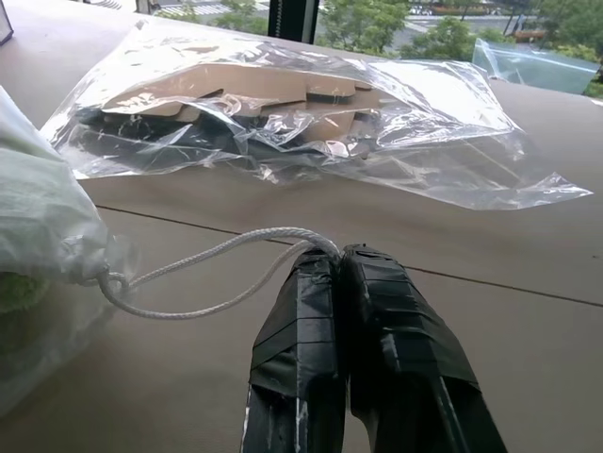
pixel (384,243) vs pixel (445,192) nearer: Pixel (384,243)
pixel (121,157)/pixel (273,26) closer to camera: Pixel (121,157)
camera range to pixel (241,125): 243 mm
line length pixel (445,192) to pixel (384,243): 66 mm
